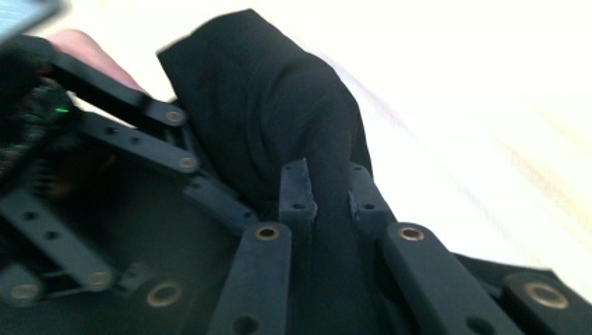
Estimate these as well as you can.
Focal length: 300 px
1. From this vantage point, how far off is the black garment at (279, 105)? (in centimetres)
13.7 centimetres
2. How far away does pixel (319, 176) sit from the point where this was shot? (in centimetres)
9.9 centimetres
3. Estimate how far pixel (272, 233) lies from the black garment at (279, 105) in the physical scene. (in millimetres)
78 millimetres
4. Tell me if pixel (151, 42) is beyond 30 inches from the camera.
no
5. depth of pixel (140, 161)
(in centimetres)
12.1 centimetres
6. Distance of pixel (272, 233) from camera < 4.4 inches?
yes
